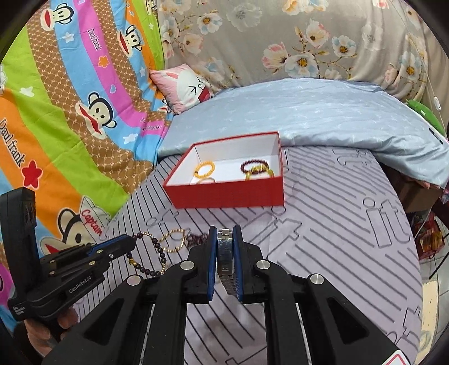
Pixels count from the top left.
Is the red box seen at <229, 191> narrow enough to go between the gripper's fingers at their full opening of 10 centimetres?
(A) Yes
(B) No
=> B
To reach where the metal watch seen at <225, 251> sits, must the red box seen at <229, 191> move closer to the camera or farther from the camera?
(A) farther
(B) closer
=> B
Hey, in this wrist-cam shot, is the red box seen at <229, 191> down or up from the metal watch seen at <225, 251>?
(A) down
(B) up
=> B
